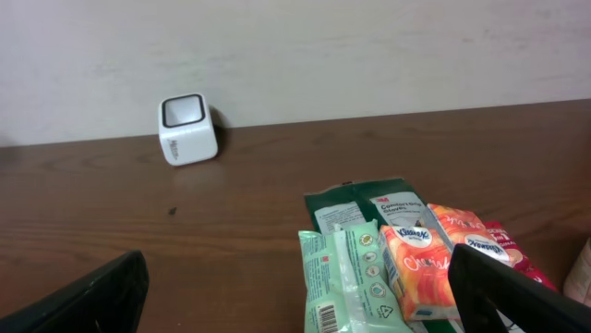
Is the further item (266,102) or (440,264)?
(266,102)

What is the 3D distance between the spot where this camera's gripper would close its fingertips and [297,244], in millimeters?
244

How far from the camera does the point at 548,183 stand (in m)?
0.37

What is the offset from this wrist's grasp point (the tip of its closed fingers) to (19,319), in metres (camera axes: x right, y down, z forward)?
(-0.053, -0.005, -0.037)

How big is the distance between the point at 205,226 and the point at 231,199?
0.06 m

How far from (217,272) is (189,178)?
0.21m

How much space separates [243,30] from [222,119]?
18.2 centimetres

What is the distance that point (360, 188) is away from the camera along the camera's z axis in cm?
39.4

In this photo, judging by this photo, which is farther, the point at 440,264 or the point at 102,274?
the point at 440,264

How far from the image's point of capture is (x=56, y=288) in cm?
31.4

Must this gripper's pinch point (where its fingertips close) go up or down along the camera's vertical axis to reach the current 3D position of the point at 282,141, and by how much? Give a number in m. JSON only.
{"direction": "up", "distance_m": 0.078}

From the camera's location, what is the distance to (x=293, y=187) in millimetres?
426

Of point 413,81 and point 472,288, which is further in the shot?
point 413,81

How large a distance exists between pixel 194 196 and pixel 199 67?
27.3 centimetres

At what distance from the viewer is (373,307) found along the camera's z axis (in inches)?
8.95

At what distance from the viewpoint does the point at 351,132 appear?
0.56 meters

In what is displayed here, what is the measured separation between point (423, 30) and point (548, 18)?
205 millimetres

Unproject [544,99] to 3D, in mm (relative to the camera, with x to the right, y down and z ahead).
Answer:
(488, -128, 575)

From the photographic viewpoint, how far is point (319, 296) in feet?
0.81

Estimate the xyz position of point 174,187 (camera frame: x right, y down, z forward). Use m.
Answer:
(-0.181, 0.034, 0.459)

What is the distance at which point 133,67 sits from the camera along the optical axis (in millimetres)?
574

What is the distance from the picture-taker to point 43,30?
1.794 ft

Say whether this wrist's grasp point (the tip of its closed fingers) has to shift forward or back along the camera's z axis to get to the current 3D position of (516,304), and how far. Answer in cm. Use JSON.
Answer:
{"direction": "back", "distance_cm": 2.7}

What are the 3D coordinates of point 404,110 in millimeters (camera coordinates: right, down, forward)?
(224, -109, 598)

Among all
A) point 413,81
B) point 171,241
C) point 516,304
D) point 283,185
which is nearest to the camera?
point 516,304

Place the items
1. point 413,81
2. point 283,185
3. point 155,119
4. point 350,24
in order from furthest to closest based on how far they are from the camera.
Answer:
point 155,119
point 413,81
point 350,24
point 283,185

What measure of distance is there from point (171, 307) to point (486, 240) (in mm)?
294
